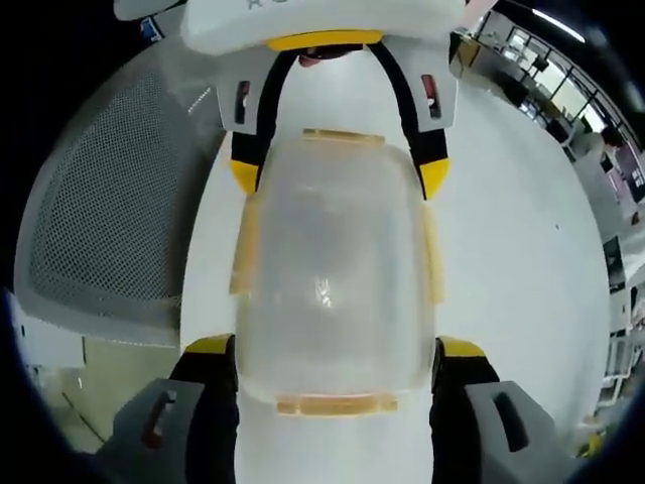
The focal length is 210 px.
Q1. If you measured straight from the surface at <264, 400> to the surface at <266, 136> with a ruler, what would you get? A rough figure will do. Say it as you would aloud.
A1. twenty centimetres

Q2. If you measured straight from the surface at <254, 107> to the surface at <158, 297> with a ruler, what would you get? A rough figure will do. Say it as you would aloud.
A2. nineteen centimetres

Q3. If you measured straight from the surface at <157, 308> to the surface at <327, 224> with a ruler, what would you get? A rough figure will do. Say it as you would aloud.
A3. nineteen centimetres

